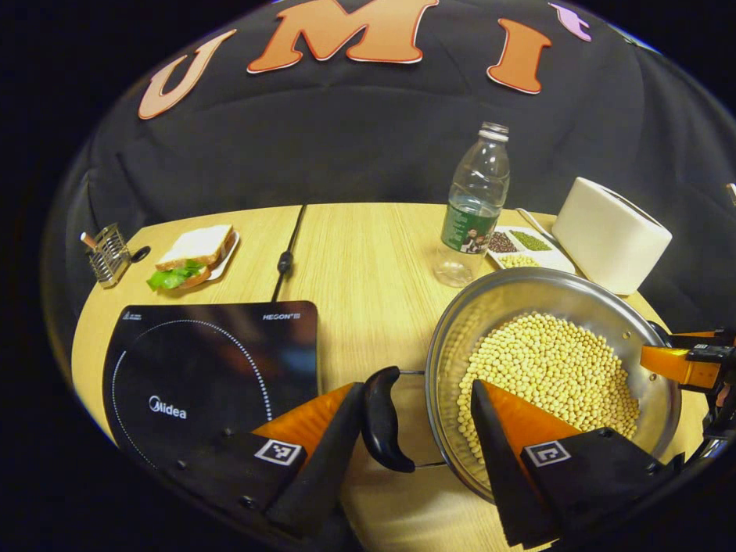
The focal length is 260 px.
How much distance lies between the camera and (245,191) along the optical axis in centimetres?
48.4

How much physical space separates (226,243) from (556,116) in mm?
728

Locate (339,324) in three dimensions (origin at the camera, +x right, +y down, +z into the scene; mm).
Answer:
(-32, 60, 266)

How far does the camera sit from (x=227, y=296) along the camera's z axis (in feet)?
0.96

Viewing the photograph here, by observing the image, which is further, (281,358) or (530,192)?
(530,192)

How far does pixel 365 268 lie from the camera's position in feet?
1.13

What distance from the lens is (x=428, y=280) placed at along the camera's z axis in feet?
1.07

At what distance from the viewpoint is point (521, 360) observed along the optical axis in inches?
7.68

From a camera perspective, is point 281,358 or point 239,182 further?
point 239,182

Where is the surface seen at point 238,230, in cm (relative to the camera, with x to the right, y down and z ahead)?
(-25.6, -9.8, 42.6)

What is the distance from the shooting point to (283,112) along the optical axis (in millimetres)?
359

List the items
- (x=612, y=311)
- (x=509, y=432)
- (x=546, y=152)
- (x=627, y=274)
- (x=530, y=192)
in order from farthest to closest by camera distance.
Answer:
(x=530, y=192) > (x=546, y=152) > (x=627, y=274) > (x=612, y=311) > (x=509, y=432)

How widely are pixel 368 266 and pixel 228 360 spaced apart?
0.23 m

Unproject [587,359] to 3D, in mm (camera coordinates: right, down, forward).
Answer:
(233, 106, 174)

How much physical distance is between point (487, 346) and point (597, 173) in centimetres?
70.3

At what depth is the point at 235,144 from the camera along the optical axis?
1.296ft

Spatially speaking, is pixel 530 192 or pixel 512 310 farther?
pixel 530 192

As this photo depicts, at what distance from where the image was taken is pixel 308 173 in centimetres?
47.0

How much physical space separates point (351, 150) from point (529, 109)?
39.9cm

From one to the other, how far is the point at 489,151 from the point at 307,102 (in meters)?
0.37

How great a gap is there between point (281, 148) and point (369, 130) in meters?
0.18

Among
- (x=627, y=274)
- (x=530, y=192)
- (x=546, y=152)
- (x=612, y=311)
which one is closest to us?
(x=612, y=311)

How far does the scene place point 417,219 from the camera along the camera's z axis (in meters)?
0.47
